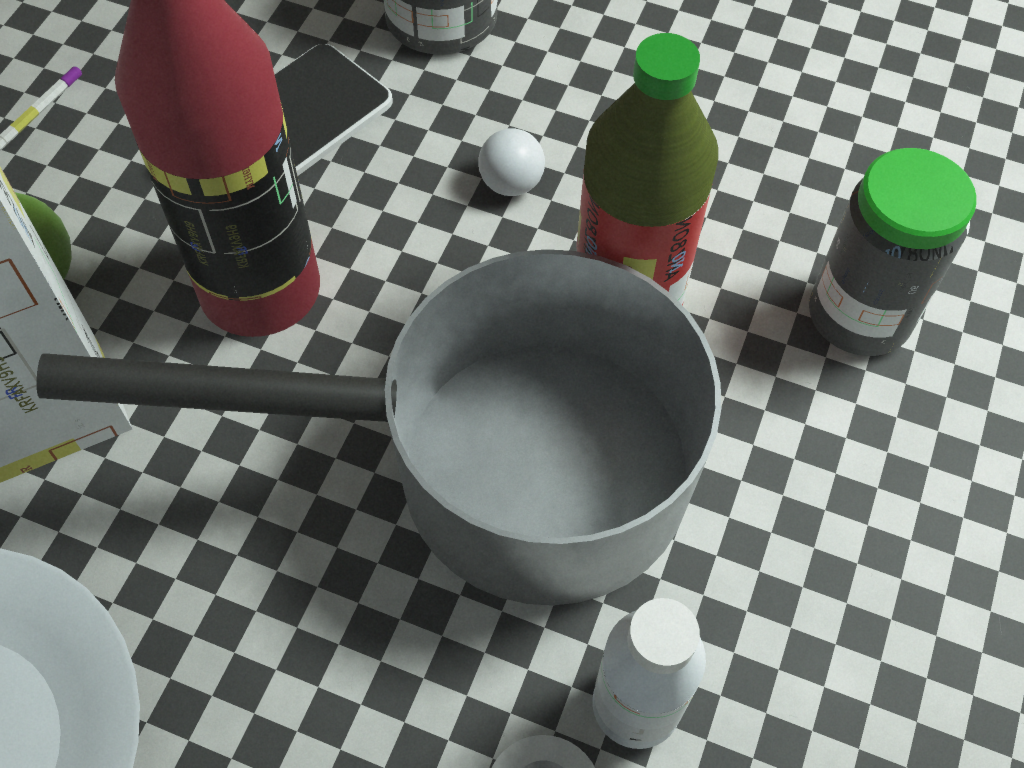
pixel <267, 317> camera depth (centimeters) ... 71.6
deeper of the pot @ <502, 418> and the bottle @ <648, 673> ... pot
pixel <694, 720> depth value (centimeters) ... 62.1
estimated 3D distance, pixel <694, 720> to pixel <862, 507> (centimeters) ... 15.9
